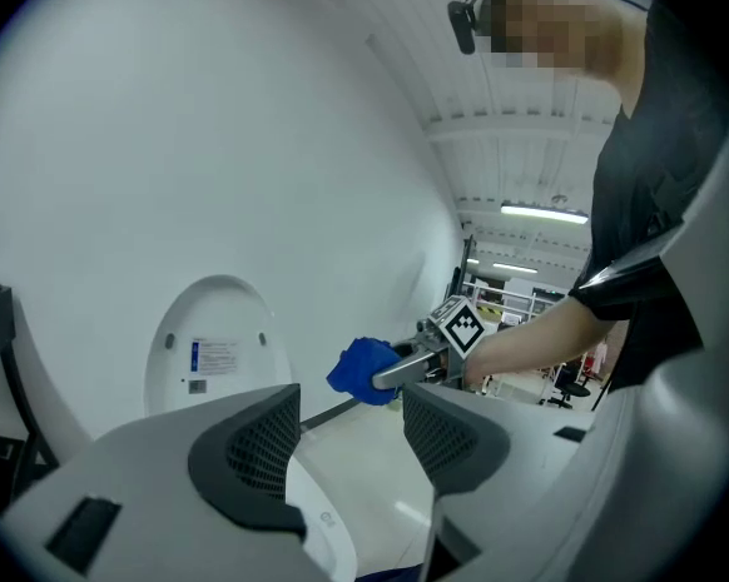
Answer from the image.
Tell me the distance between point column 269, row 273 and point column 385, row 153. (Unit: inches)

about 45.0 in

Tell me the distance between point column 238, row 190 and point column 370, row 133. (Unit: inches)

about 37.3 in

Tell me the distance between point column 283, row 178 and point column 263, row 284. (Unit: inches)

about 16.4 in

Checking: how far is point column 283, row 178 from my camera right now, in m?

about 0.626 m

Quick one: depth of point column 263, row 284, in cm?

about 64.4 cm

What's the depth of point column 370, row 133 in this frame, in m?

about 0.995 m

